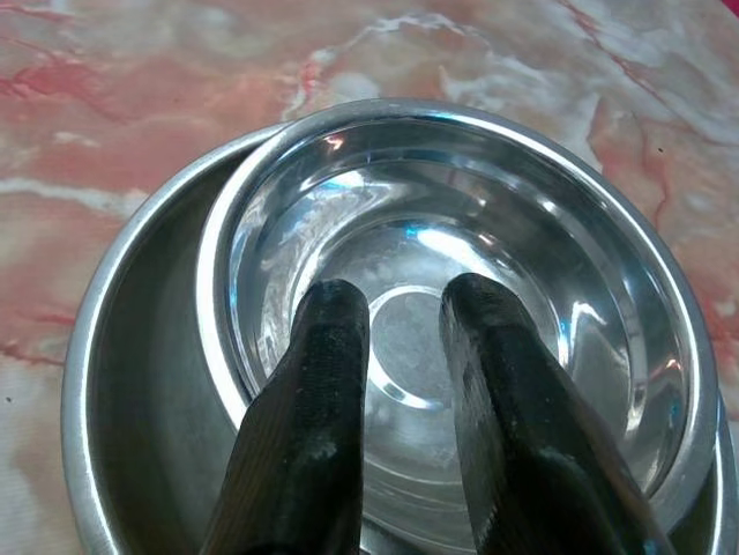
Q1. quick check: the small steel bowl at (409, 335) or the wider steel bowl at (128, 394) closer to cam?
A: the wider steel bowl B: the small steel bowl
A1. A: the wider steel bowl

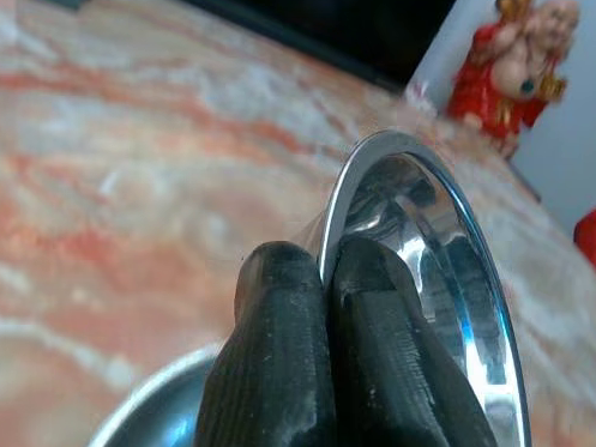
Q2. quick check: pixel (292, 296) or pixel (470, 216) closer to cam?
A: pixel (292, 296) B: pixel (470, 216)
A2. A: pixel (292, 296)

